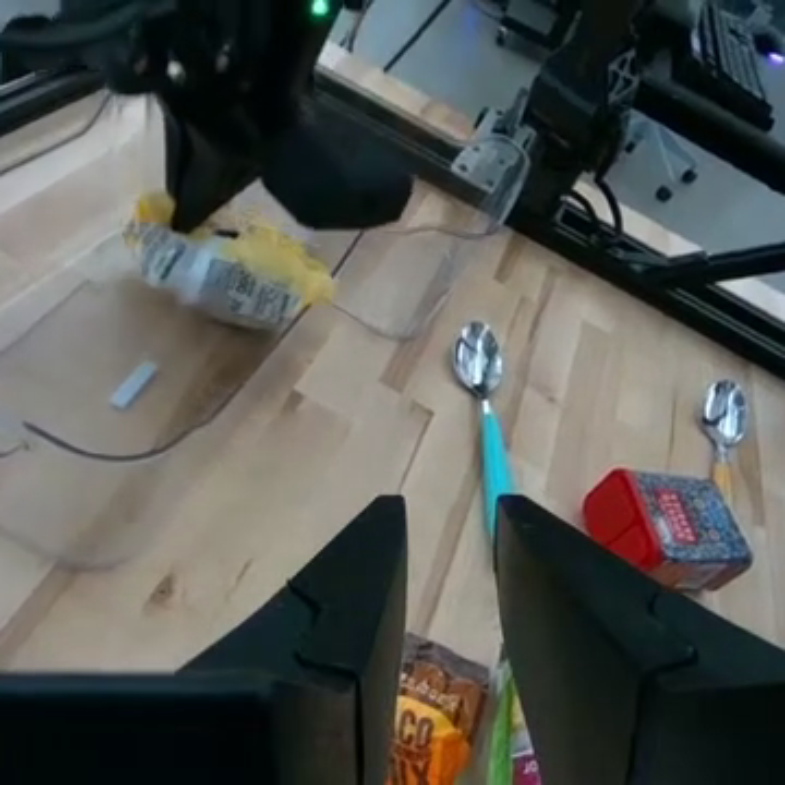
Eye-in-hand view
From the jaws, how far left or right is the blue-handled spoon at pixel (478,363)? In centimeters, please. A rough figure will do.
right 5 centimeters
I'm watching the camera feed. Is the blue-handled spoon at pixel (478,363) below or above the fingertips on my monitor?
above
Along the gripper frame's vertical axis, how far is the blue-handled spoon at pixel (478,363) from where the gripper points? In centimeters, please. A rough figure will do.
down 10 centimeters
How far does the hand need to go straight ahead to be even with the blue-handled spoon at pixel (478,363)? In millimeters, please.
395 millimeters
